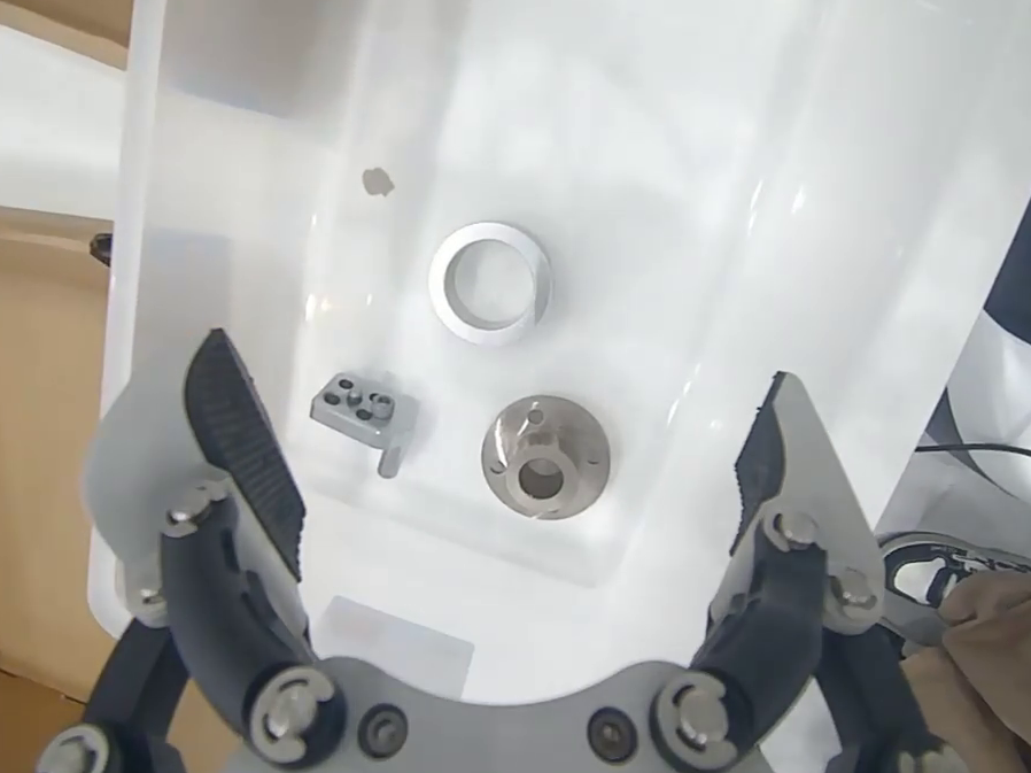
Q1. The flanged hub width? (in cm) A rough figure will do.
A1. 6

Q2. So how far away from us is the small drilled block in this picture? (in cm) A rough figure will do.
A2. 24

